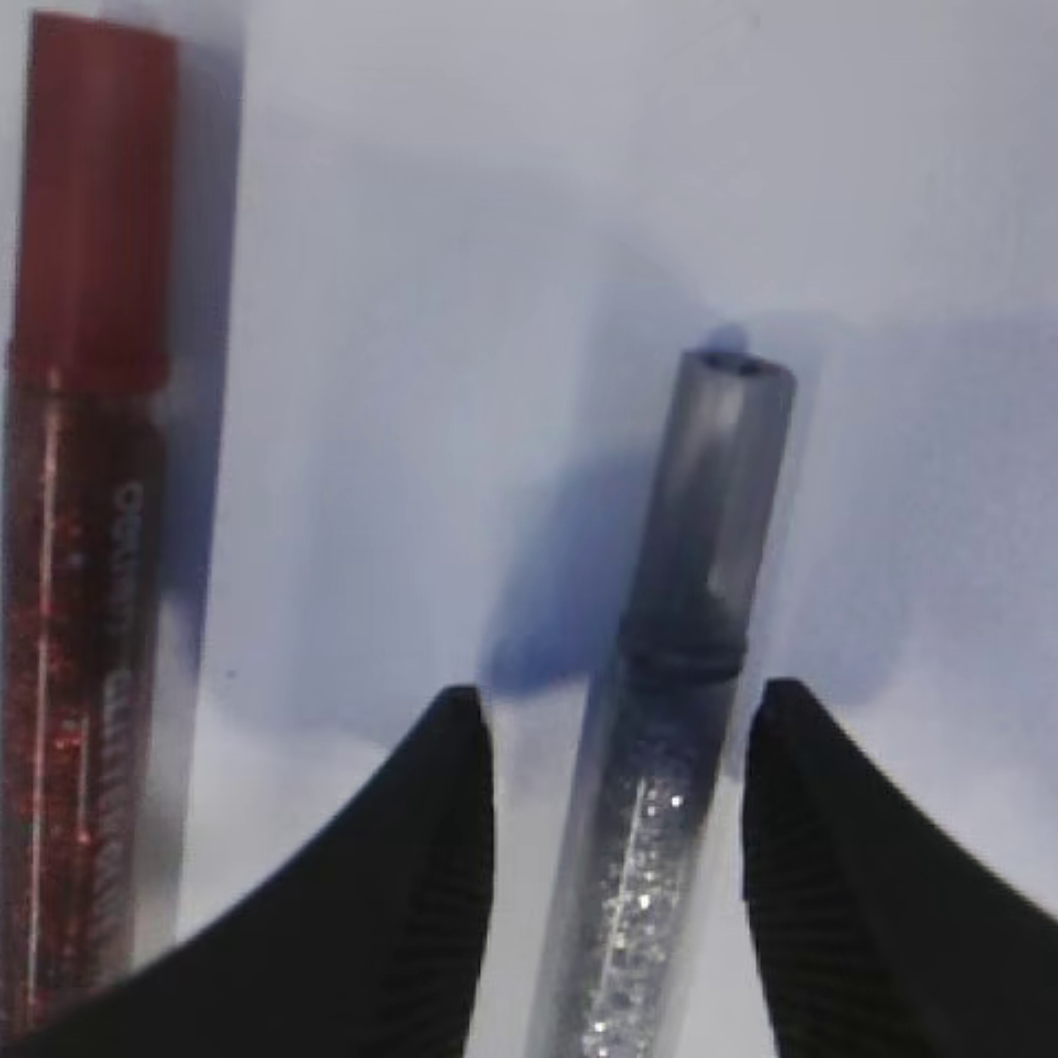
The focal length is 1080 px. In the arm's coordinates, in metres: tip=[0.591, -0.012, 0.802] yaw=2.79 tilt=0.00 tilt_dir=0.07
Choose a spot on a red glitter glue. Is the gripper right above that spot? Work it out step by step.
Red glitter glue: pixel (87, 362)
Going straight down, the gripper lands at: (613, 714)
Gap right in the image ~ -0.049 m
Gap up in the image ~ 0.042 m
Image right, in the arm's axes = (cos(yaw), sin(yaw)) = (cos(2.79), sin(2.79)) = (-0.939, 0.344)
Image up, in the arm's axes = (-sin(yaw), cos(yaw)) = (-0.344, -0.939)
Move = gap right * image right + gap up * image up = -0.049 * (-0.939, 0.344) + 0.042 * (-0.344, -0.939) = (0.032, -0.056) m
New position = tip + move = (0.591, -0.012) + (0.032, -0.056) = (0.623, -0.068) m
Length of the move = sqrt(0.032**2 + (-0.056)**2) = 0.064 m
Lined up (within 0.02 m)? 0.064 >= 0.02, so no
